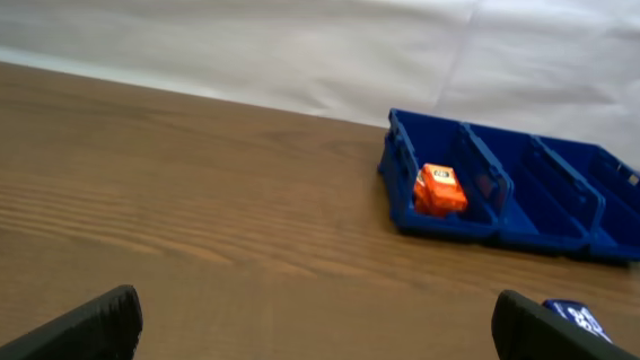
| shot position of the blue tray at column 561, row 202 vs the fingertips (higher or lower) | higher |
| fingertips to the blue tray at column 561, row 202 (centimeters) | 43 |
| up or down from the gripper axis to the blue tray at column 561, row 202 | down |
